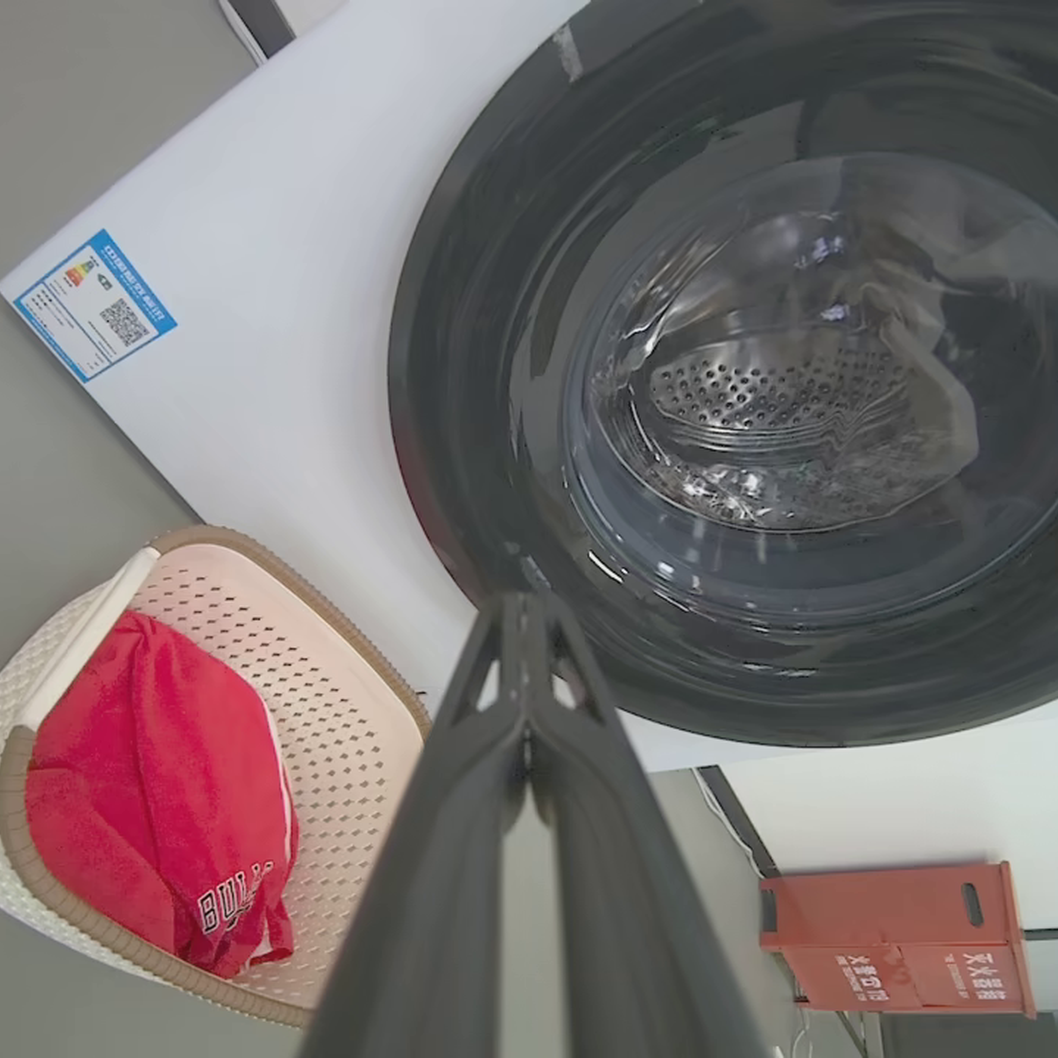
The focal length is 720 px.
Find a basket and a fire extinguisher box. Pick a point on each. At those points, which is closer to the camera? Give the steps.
Basket: at (202, 582), depth: about 47.5 cm
Fire extinguisher box: at (900, 942), depth: about 137.4 cm
Depths: 47.5 < 137.4
Closer: basket
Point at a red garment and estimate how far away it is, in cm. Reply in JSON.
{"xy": [162, 813], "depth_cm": 43.2}
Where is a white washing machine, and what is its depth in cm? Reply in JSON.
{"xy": [312, 354], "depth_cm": 44.8}
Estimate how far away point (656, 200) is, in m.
0.36
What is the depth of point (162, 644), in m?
0.48
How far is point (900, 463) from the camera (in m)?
0.46
